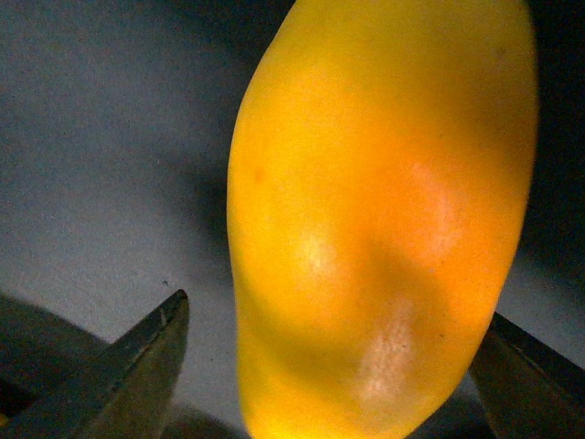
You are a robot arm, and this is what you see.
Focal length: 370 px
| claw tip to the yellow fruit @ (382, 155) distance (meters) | 0.05 |
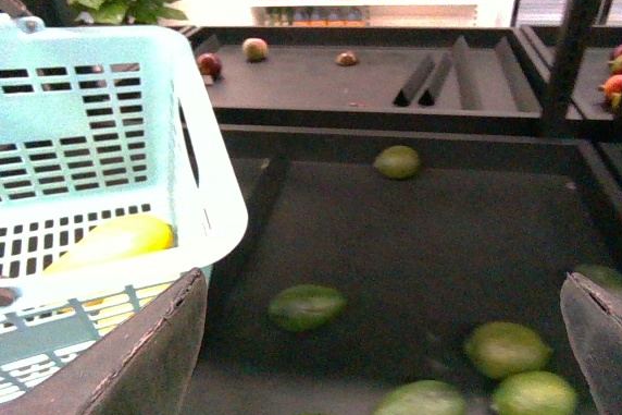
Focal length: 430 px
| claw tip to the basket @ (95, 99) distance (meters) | 0.41 |
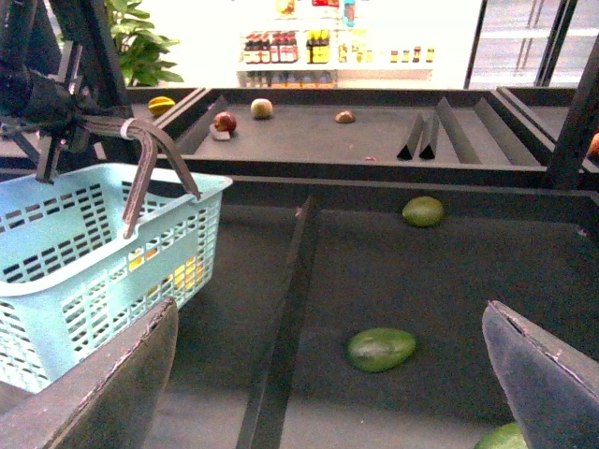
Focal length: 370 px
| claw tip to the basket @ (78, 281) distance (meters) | 0.35 |
